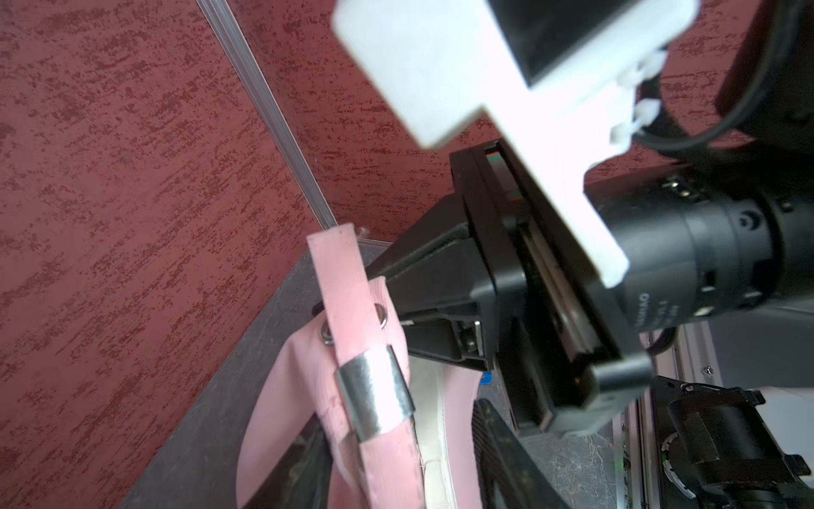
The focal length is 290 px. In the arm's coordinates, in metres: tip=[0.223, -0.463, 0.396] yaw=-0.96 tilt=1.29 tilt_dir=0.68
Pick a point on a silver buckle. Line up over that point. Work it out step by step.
Silver buckle: at (374, 399)
Going straight down, the gripper lands at: (404, 414)
Gap right in the image: about -0.004 m
Gap up in the image: about -0.002 m
Image right, in the arm's axes = (cos(yaw), sin(yaw)) = (cos(-0.96), sin(-0.96)) = (0.574, -0.819)
Image up, in the arm's axes = (-sin(yaw), cos(yaw)) = (0.819, 0.574)
Move = gap right * image right + gap up * image up = -0.004 * (0.574, -0.819) + (-0.002) * (0.819, 0.574) = (-0.004, 0.002) m
Target = tip + move = (0.223, -0.463) + (-0.004, 0.002) = (0.219, -0.461) m
Distance to move = sqrt((-0.004)^2 + 0.002^2) = 0.004 m
Lined up already (within 0.02 m)? 0.004 < 0.02, so yes
